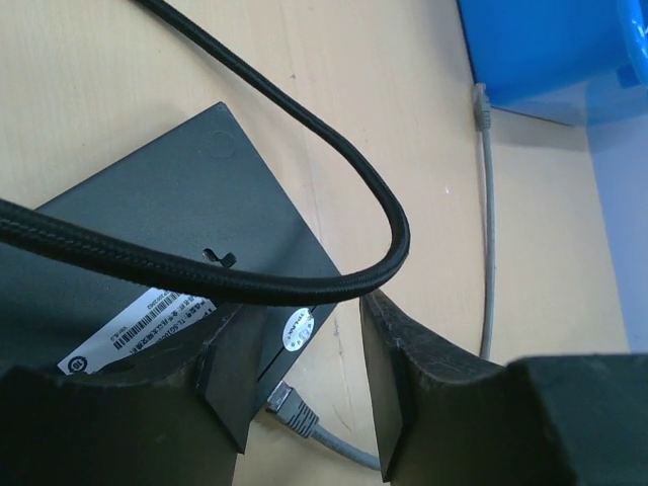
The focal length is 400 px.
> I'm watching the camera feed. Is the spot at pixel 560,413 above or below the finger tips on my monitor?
below
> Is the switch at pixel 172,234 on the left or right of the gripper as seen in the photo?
left
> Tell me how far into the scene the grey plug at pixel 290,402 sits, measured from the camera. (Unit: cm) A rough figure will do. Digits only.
16
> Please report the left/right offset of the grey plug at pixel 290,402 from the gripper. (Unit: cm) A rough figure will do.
left: 1
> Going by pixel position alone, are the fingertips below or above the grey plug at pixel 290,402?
above
